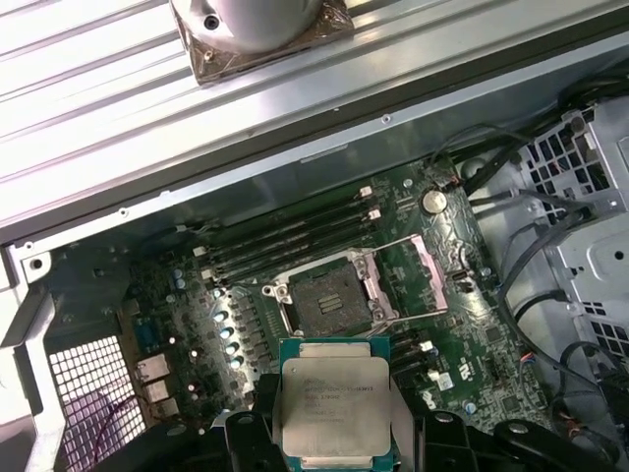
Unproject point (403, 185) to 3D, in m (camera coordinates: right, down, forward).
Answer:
(0.079, -0.048, 0.340)

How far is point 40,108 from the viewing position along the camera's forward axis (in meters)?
0.374

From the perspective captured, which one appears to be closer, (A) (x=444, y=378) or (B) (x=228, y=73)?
(A) (x=444, y=378)

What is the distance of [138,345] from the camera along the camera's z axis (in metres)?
0.318

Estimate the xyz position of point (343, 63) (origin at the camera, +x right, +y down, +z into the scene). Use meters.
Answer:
(0.030, -0.170, 0.373)

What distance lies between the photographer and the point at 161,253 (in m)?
0.338

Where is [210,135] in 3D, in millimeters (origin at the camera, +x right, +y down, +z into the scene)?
(-96, -100, 370)

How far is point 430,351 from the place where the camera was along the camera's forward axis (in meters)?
0.318

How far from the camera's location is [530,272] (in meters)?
0.345

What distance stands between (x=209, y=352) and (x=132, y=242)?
0.381 ft

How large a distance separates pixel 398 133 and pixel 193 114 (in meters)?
0.222

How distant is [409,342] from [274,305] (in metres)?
0.117

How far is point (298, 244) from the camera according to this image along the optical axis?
1.104ft

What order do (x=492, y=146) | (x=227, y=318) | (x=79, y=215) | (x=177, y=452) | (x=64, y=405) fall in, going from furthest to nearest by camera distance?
(x=492, y=146) → (x=227, y=318) → (x=64, y=405) → (x=79, y=215) → (x=177, y=452)

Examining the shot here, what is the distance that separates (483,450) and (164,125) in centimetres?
37.0

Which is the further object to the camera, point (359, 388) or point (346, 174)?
point (346, 174)

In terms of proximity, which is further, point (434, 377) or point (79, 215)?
point (434, 377)

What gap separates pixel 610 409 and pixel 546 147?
0.657 ft

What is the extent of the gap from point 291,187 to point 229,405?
19.0cm

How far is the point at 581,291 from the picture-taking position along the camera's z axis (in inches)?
9.86

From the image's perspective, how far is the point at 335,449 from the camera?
15.1 centimetres

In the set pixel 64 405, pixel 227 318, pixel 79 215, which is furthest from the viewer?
pixel 227 318

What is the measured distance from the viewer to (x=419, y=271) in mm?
334
